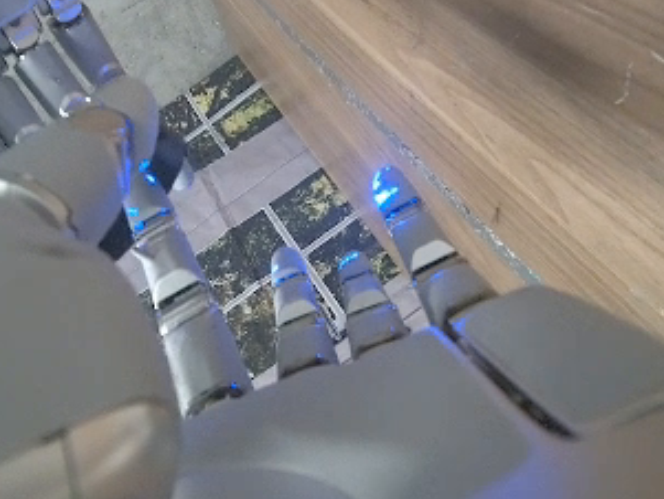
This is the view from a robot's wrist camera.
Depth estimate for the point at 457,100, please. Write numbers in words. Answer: thirty-one centimetres
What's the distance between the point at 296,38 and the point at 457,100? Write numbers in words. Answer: thirty centimetres
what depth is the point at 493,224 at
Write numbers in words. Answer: thirty-six centimetres
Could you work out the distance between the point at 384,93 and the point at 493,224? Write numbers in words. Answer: thirteen centimetres
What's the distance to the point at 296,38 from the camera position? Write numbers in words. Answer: fifty-six centimetres
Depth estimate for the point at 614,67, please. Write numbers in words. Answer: twenty centimetres
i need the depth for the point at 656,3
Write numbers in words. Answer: seventeen centimetres
